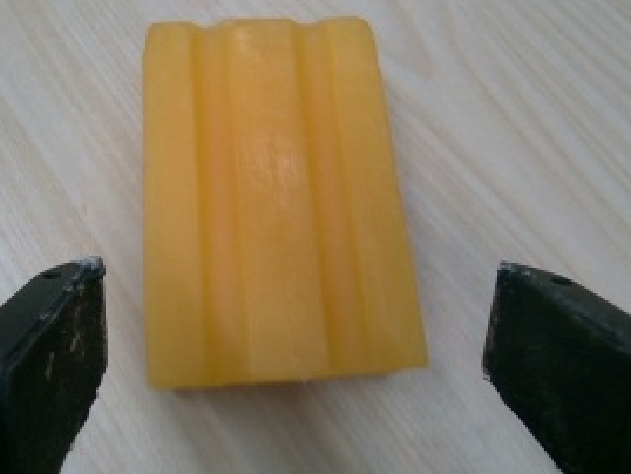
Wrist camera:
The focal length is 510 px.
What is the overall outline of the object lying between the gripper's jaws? It is roughly rectangular, with its long sides running up and down the photo.
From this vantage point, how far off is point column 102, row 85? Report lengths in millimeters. 174mm
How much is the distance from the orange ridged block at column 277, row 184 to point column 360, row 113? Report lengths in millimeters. 33mm
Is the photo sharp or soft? The photo looks somewhat soft, with little fine detail.
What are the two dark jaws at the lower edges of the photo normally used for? Gripping objects
